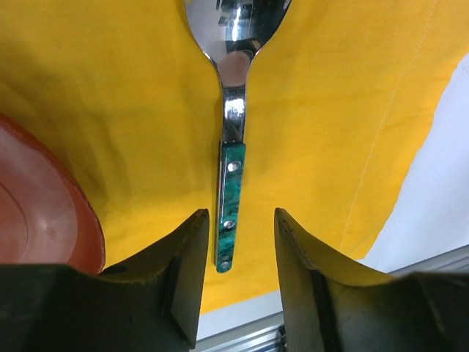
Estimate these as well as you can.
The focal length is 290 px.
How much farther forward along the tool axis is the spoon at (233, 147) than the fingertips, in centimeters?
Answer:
approximately 2.1 cm
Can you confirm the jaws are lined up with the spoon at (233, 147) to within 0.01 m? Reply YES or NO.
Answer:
NO
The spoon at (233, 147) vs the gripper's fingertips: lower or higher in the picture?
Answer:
higher
